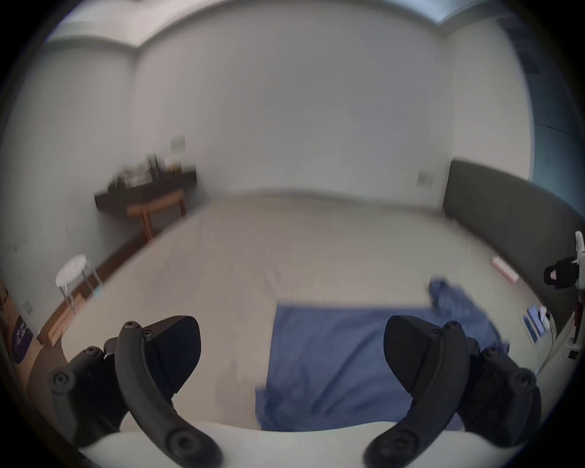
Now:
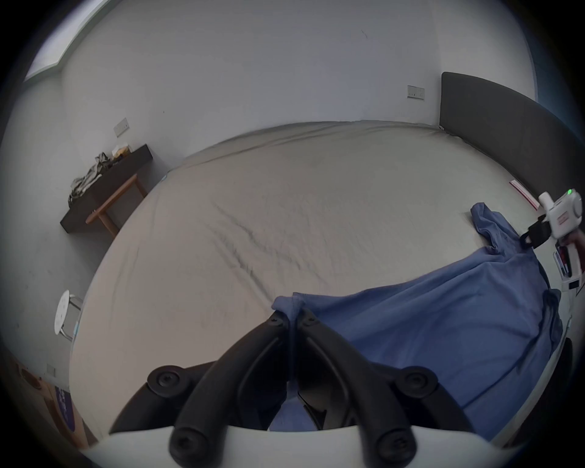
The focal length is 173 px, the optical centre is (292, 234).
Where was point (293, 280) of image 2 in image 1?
[296, 297]
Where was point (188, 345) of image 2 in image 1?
[220, 318]
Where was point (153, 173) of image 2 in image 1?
[192, 193]
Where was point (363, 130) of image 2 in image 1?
[371, 209]
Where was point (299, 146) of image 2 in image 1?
[318, 215]
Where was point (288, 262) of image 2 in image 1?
[295, 288]
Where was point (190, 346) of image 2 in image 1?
[222, 319]
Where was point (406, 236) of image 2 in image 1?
[370, 289]
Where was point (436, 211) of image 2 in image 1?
[399, 278]
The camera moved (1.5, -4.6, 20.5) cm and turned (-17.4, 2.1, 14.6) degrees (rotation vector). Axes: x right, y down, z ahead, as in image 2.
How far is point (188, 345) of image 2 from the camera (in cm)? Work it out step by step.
Match in image 1: (220, 318)
Lens distortion: too large to triangulate
Estimated depth ≈ 19.6 cm
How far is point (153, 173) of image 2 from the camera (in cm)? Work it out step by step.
Match in image 1: (192, 193)
Lens distortion: too large to triangulate
Estimated depth ≈ 105.3 cm
